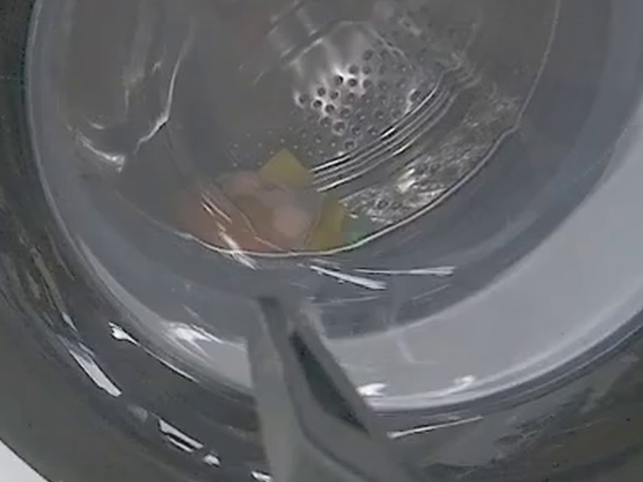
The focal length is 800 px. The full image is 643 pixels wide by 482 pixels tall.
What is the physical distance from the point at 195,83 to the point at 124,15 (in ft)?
0.18

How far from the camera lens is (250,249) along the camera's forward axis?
0.49 metres

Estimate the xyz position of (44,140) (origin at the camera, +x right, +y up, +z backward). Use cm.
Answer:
(-15.0, 5.6, -41.8)

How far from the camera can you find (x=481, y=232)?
496mm

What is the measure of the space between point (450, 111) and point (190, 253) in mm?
167

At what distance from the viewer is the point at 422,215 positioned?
0.50m

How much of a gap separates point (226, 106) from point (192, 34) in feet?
0.15

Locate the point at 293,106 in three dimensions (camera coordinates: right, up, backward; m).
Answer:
(-0.018, 0.075, -0.464)

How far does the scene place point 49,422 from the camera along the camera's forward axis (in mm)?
442

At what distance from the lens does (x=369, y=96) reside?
18.36 inches

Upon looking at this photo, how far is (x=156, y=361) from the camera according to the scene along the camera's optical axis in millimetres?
453

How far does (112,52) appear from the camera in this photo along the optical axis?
42.4 centimetres

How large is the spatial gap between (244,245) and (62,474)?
0.18 m

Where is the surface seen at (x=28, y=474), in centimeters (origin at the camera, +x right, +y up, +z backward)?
(-19.9, -16.3, -51.4)

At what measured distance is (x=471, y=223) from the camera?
0.50 meters

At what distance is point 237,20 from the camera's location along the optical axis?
1.434ft
